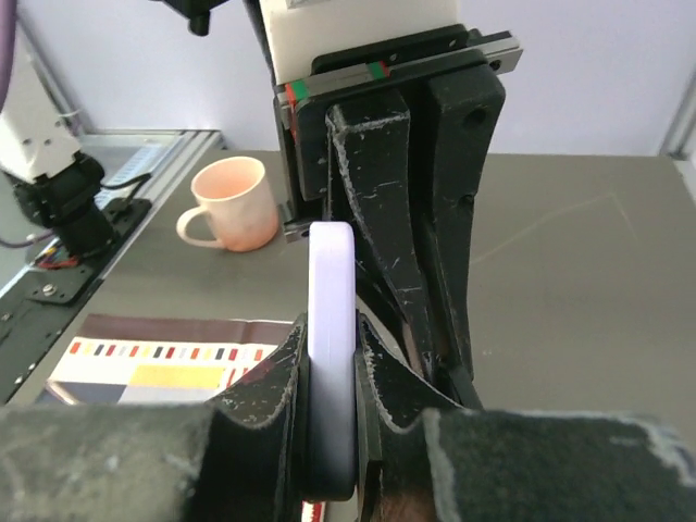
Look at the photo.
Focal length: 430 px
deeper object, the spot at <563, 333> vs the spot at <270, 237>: spot at <270, 237>
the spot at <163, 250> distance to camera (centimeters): 56.3
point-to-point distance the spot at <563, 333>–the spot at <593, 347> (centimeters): 2.7
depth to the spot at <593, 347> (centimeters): 38.8
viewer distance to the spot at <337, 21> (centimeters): 11.6
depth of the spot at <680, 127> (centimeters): 57.8
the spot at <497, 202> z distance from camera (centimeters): 54.4
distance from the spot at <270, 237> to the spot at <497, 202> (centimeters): 29.3
